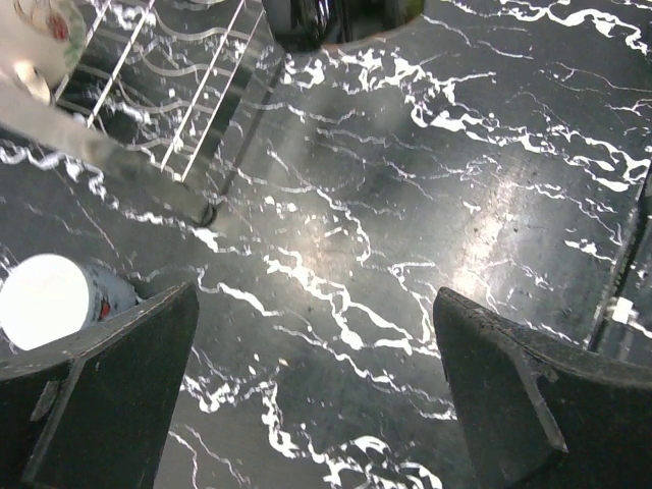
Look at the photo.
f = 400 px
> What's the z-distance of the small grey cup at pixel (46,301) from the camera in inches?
11.2 in
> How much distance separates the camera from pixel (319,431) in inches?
13.4 in
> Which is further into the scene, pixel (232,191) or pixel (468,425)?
pixel (232,191)
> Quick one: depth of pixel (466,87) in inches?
14.9 in
